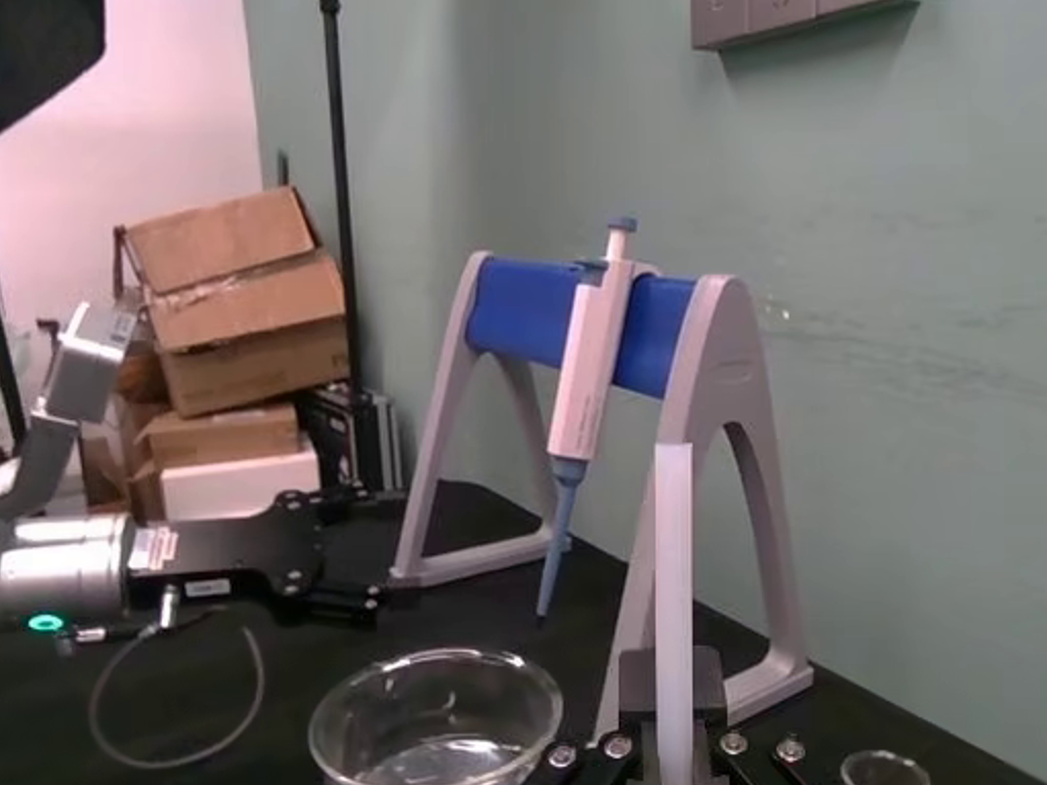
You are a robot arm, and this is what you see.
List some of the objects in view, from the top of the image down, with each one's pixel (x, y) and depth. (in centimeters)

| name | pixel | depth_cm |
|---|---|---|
| cardboard box | [242, 300] | 174.4 |
| pipette | [601, 300] | 46.8 |
| pipette stand | [459, 353] | 64.4 |
| pipette stand | [718, 378] | 43.4 |
| cardboard box | [171, 439] | 168.1 |
| white box | [242, 486] | 169.4 |

